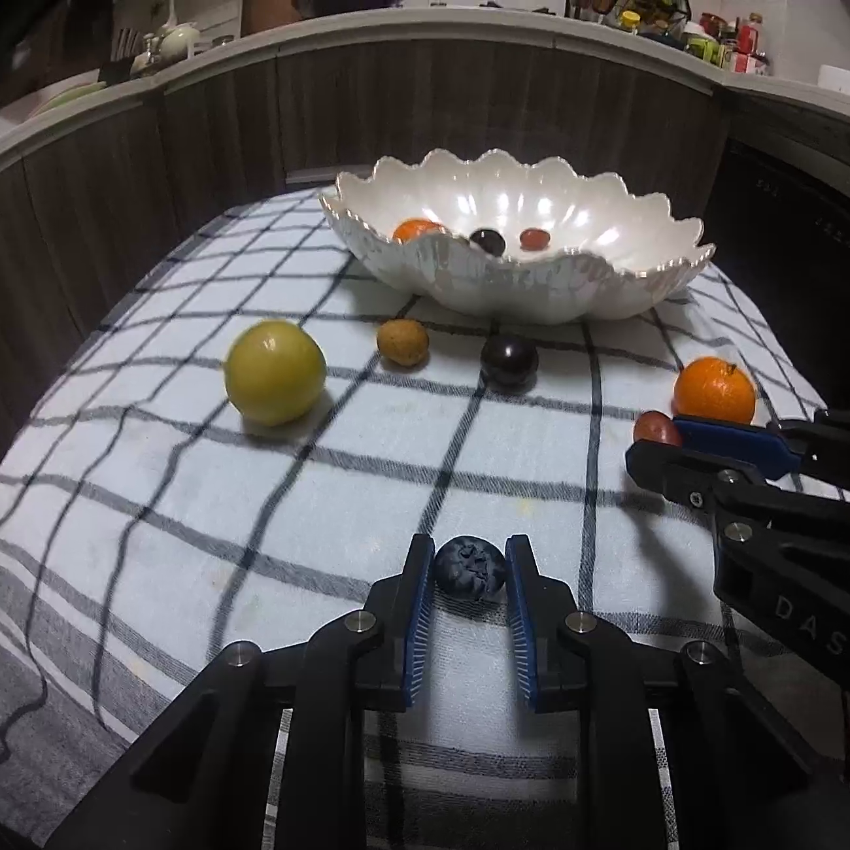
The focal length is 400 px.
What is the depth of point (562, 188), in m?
0.332
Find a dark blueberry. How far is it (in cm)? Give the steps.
Pixel: (469, 567)
Opposite edges: (468, 602), (471, 536)
Size in pixels = sqrt((471 - 468)^2 + (602 - 536)^2) = 66 px
True size ≈ 2.0 cm
Depth = focal length * true size / size in pixels = 400 * 2.0 / 66 = 12.1 cm
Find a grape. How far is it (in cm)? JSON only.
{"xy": [656, 429], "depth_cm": 14.3}
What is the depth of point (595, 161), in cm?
67.7
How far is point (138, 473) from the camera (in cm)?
14.6
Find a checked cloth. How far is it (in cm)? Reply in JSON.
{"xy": [213, 497], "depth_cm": 14.5}
